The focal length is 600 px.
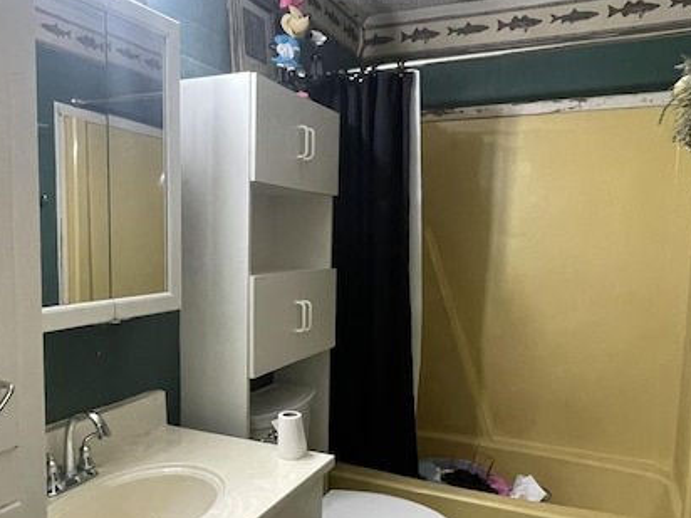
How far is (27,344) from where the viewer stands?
634 mm

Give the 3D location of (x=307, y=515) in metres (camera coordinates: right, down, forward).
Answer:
(-0.09, 0.60, 1.37)

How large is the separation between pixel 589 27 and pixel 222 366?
7.03 ft

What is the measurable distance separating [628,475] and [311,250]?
176cm

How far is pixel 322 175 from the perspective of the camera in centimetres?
201

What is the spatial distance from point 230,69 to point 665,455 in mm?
2400

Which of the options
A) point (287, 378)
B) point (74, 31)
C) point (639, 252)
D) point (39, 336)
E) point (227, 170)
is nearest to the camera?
point (39, 336)

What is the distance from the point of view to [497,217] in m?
2.91

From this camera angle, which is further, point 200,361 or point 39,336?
point 200,361

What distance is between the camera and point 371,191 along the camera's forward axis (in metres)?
2.35

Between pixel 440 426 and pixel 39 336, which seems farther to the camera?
pixel 440 426

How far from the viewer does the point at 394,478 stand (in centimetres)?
224

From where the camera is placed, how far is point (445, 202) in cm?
297

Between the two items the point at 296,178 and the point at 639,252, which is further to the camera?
the point at 639,252

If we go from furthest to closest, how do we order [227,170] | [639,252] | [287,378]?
[639,252] → [287,378] → [227,170]

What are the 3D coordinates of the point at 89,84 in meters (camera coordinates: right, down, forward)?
(-0.56, -0.38, 1.27)

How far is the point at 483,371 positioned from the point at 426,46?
1574 mm

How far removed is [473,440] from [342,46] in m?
1.97

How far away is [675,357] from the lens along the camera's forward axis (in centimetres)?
269

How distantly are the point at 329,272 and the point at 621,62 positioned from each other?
160cm

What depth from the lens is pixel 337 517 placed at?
1789mm

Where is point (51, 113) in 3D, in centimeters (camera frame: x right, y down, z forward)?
(-60, -30, 117)

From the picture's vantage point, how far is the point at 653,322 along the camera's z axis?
8.92ft
